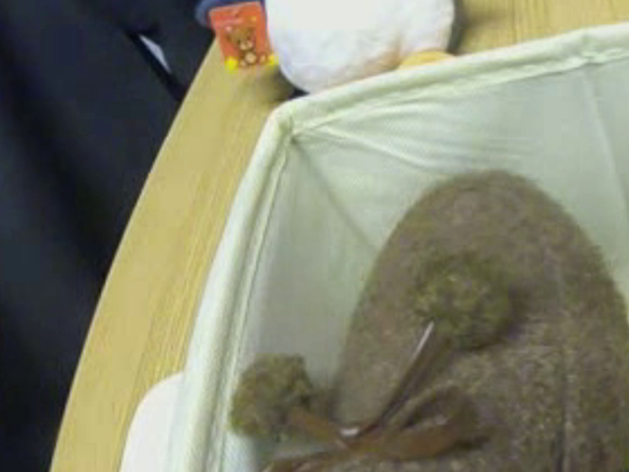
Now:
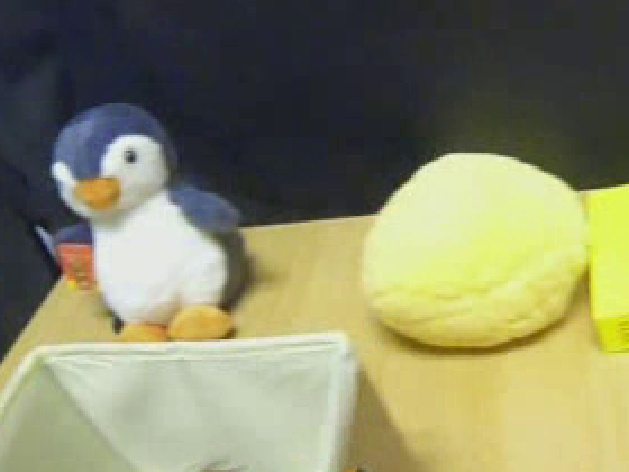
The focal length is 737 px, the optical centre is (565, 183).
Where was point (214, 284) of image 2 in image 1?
[441, 22]
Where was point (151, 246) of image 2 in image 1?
out of view
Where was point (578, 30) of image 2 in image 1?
out of view
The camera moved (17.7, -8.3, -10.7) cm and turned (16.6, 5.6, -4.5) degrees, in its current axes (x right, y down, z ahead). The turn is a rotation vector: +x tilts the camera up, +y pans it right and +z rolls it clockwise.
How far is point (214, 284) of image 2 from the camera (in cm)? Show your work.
Same point in image 1: (441, 22)
Lens distortion: too large to triangulate
Estimated depth: about 56.2 cm
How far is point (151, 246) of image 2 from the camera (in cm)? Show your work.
Same point in image 1: out of view, so can't triangulate
Estimated depth: about 52.7 cm
